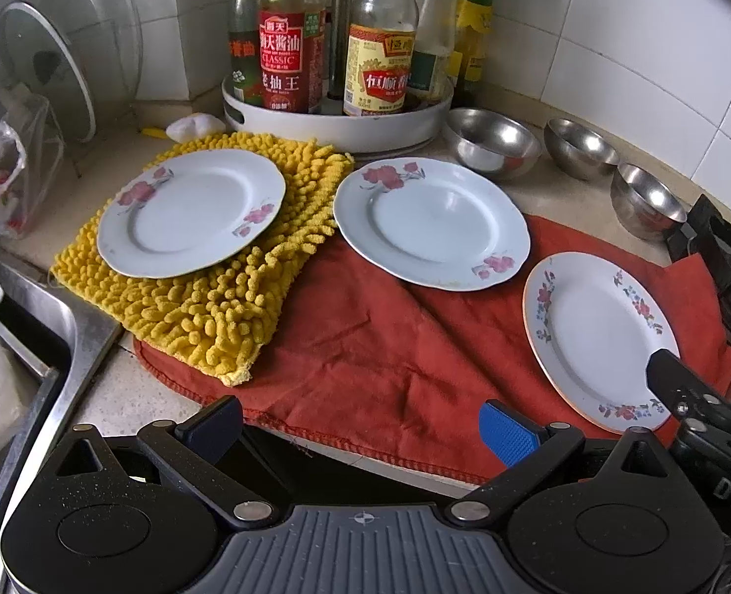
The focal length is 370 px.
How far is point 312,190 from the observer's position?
0.32m

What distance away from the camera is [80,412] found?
192mm

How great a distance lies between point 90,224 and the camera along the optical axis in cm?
27.5

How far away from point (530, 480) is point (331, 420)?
0.510 ft

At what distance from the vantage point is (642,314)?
0.881ft

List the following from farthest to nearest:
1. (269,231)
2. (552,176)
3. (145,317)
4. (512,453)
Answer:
(552,176)
(269,231)
(145,317)
(512,453)

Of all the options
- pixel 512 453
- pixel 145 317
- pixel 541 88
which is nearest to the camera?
pixel 512 453

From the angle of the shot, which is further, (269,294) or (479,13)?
(479,13)

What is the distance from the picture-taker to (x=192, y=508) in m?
0.06

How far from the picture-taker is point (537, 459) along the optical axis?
7.3cm

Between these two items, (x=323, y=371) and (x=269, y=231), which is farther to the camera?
(x=269, y=231)

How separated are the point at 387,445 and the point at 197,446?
130 millimetres

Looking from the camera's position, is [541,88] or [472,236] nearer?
[472,236]

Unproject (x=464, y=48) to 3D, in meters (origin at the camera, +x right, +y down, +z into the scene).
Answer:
(0.137, -0.348, 0.414)

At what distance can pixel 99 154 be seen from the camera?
0.38 metres

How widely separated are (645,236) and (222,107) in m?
0.57

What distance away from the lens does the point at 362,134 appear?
0.35m

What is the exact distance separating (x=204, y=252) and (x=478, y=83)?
0.47 m

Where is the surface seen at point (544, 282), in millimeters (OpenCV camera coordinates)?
(145, -13, 275)

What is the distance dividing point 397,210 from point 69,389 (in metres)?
0.30

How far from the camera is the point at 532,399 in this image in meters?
0.23

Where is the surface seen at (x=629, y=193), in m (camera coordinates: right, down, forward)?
(0.301, -0.123, 0.329)

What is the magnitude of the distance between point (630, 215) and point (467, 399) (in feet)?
1.06
